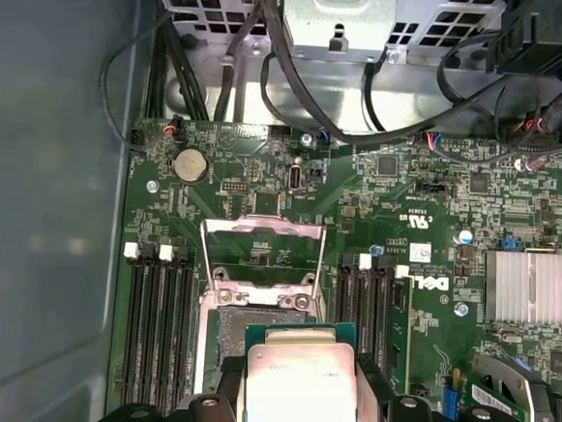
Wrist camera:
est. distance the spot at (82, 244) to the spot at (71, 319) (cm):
3.8
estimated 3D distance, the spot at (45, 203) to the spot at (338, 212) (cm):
15.6
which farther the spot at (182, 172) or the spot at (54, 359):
spot at (182, 172)
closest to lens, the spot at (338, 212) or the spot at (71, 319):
spot at (71, 319)
